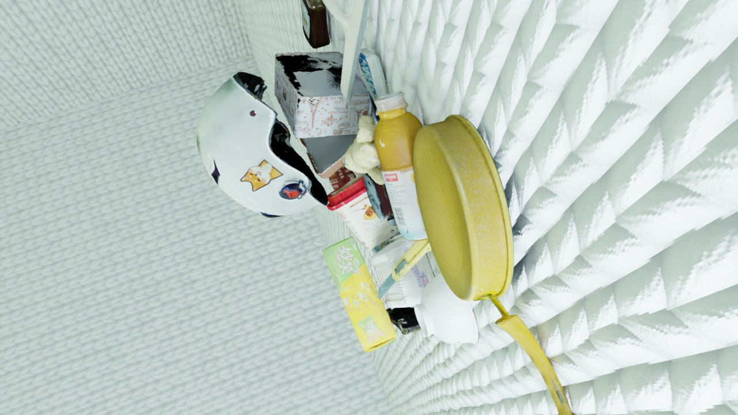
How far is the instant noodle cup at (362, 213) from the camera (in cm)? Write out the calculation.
Edge pixels: (342, 188), (380, 244)
Physical size across the line of sight ≈ 13.0 cm
Size in pixels = √((380 - 342)² + (244 - 188)²) = 68 px
Focal length ≈ 530 px
Depth = focal length · physical size / size in pixels = 530 · 13.0 / 68 = 101.3 cm
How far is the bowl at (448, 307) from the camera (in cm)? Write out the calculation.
Edge pixels: (441, 275), (441, 341)
Physical size across the line of sight ≈ 9.9 cm
Size in pixels = 341 - 275 = 66 px
Depth = focal length · physical size / size in pixels = 530 · 9.9 / 66 = 79.5 cm
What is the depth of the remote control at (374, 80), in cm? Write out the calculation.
Edge pixels: (359, 56), (377, 119)
Physical size across the line of sight ≈ 9.7 cm
Size in pixels = √((377 - 359)² + (119 - 56)²) = 66 px
Depth = focal length · physical size / size in pixels = 530 · 9.7 / 66 = 77.9 cm
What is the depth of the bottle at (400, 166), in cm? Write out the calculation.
Edge pixels: (400, 91), (407, 239)
Physical size across the line of sight ≈ 19.0 cm
Size in pixels = √((407 - 400)² + (239 - 91)²) = 148 px
Depth = focal length · physical size / size in pixels = 530 · 19.0 / 148 = 68.0 cm
